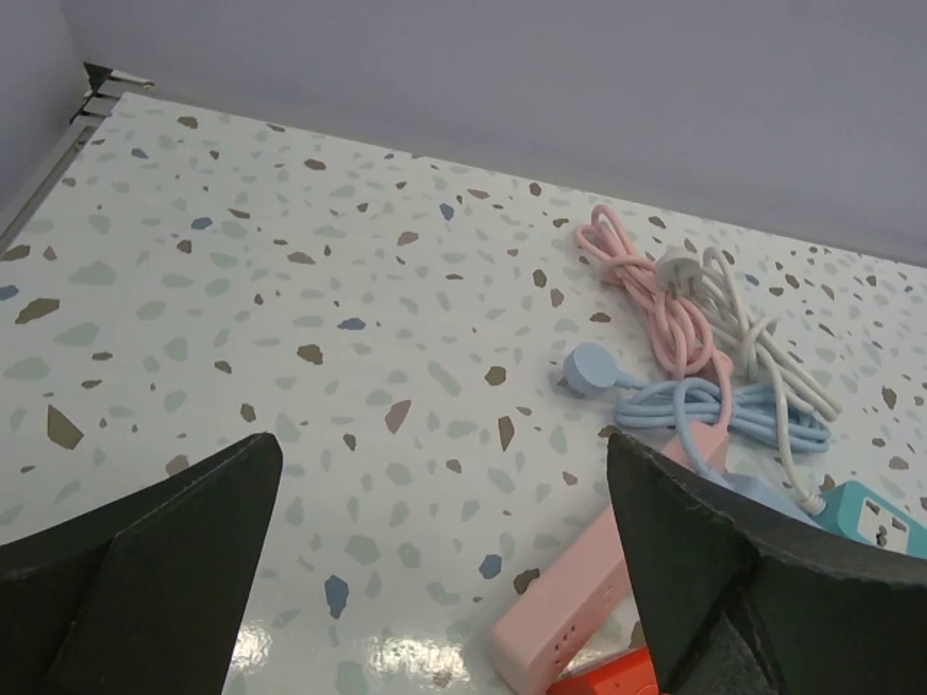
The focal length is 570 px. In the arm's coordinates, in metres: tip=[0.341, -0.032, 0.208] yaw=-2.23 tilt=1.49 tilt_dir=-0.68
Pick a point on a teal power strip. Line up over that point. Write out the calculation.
Teal power strip: at (861, 514)
Going straight down, the gripper lands at: (376, 615)
Error right in the image: about 0.315 m
Error up in the image: about 0.068 m
Image right, in the arm's axes = (cos(yaw), sin(yaw)) = (cos(-2.23), sin(-2.23)) = (-0.612, -0.790)
Image up, in the arm's axes = (-sin(yaw), cos(yaw)) = (0.790, -0.612)
Move = error right * image right + error up * image up = 0.315 * (-0.612, -0.790) + 0.068 * (0.790, -0.612) = (-0.139, -0.290) m
New position = tip + move = (0.341, -0.032) + (-0.139, -0.290) = (0.202, -0.322) m
Distance to move = sqrt((-0.139)^2 + (-0.290)^2) = 0.322 m
Lined up already (within 0.02 m)? 0.322 >= 0.02, so no
